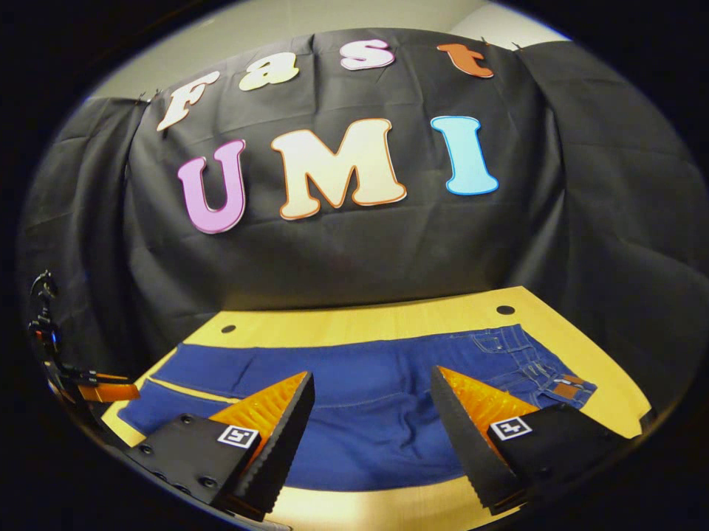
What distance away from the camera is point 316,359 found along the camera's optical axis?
452 millimetres

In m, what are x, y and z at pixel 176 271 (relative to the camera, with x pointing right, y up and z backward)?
(-0.623, -0.016, -0.651)

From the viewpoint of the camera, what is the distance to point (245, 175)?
1.811 feet

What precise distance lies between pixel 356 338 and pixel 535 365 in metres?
0.380

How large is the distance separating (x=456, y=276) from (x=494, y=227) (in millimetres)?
186

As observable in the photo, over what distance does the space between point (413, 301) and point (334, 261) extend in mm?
247

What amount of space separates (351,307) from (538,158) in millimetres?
768

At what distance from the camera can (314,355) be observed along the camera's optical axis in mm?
468

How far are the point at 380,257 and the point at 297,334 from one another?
1.002 ft

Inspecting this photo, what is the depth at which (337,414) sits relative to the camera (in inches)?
11.85

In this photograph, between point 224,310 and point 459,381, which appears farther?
point 224,310

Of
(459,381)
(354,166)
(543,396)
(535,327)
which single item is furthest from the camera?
(354,166)

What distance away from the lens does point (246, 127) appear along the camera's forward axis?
512 mm

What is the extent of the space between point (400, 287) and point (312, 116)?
0.587m

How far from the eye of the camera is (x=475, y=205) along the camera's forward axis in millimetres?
535

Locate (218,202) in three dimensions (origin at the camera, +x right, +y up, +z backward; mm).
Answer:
(-389, 205, -576)

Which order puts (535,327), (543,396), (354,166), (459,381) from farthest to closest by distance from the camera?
(354,166), (535,327), (543,396), (459,381)

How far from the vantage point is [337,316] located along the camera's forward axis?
0.617m

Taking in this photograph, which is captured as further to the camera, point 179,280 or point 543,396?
point 179,280

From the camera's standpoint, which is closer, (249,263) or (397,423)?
(397,423)

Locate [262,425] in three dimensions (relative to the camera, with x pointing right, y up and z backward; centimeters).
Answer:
(-4.3, -8.0, -7.6)

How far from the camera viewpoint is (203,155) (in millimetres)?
528

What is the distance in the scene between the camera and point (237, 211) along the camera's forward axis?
0.580m
